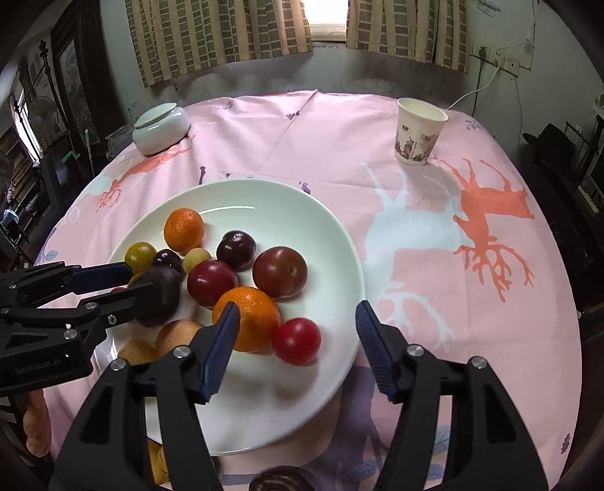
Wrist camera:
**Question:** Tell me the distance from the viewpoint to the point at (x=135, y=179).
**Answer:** 35.0 centimetres

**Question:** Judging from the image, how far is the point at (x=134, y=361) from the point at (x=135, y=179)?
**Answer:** 36.4 centimetres

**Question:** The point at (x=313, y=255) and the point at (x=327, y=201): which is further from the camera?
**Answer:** the point at (x=327, y=201)

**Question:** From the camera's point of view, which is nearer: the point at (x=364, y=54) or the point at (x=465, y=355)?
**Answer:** the point at (x=465, y=355)

